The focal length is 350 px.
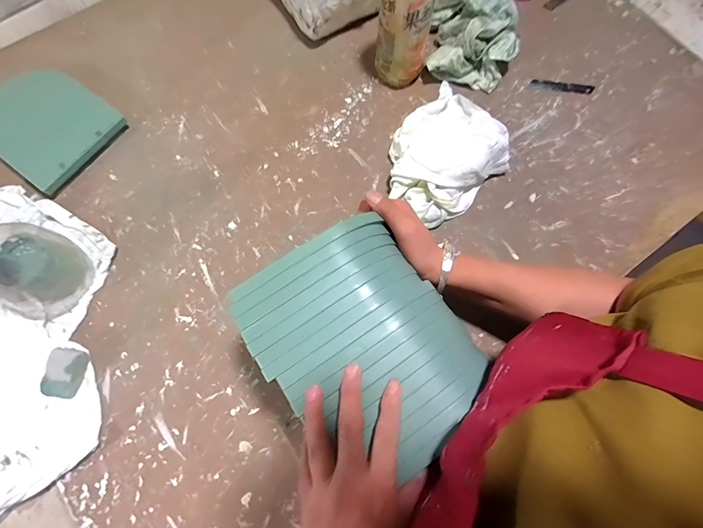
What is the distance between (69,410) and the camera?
409 mm

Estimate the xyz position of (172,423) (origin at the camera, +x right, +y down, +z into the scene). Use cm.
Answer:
(-21.4, 19.0, 41.4)

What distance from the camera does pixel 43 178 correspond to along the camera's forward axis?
0.466 metres

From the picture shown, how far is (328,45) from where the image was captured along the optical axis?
57.6 cm

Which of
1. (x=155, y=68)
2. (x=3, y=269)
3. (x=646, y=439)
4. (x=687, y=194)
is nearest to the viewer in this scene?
(x=646, y=439)

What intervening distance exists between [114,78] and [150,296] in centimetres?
35.2

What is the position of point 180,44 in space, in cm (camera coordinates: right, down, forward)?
(-27.0, -34.7, 55.0)

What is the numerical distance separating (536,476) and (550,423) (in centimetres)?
3.2

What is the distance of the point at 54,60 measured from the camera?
53.9cm

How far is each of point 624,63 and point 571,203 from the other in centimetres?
26.0

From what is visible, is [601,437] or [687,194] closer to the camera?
[601,437]

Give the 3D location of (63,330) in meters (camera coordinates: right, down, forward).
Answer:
(-0.358, 0.082, 0.433)

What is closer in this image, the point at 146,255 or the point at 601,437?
the point at 601,437

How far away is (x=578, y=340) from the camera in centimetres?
24.3

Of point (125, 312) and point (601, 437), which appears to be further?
point (125, 312)

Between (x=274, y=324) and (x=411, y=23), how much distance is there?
407 millimetres

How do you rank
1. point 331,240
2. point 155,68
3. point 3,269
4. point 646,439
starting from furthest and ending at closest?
point 155,68 → point 3,269 → point 331,240 → point 646,439

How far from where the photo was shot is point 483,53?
507 mm

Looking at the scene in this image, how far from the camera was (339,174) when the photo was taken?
0.499m

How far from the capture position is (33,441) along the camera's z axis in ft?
1.279

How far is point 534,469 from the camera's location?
0.196 meters

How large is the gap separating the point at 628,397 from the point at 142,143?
24.13 inches

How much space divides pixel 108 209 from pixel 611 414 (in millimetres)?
586
